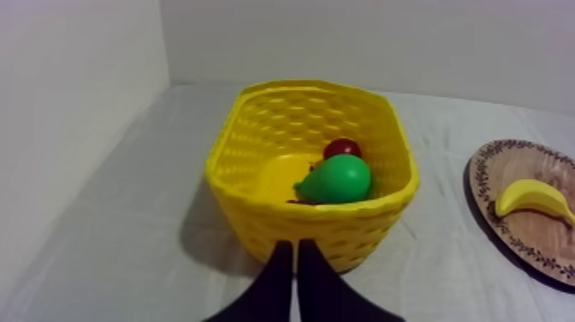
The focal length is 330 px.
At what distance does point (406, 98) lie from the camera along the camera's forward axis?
61.3 centimetres

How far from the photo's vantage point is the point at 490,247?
0.31m

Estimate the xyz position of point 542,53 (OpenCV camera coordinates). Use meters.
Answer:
(0.563, -0.243, 0.537)

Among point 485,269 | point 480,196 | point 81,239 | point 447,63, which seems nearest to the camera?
point 485,269

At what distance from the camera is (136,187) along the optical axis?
40.6 centimetres

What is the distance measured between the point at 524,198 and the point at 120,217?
1.645ft

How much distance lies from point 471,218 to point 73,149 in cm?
52.5

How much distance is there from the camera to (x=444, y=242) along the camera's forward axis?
1.077ft

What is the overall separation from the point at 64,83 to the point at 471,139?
2.037 ft

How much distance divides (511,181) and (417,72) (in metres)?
0.31

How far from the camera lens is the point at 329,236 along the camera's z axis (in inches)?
9.87

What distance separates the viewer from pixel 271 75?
2.174 ft

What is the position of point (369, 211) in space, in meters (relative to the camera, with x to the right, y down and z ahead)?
(0.060, 0.035, 0.236)

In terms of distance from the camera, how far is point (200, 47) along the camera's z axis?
640mm

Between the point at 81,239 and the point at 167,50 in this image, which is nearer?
the point at 81,239

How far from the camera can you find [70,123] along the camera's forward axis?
1.237ft

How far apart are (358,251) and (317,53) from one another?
1.498 feet

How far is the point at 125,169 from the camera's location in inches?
17.36

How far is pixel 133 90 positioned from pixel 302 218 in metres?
0.45

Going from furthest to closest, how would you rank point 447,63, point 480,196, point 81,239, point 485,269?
point 447,63, point 480,196, point 81,239, point 485,269

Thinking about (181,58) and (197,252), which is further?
(181,58)

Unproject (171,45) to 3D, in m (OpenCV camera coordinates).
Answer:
(-0.245, -0.250, 0.641)
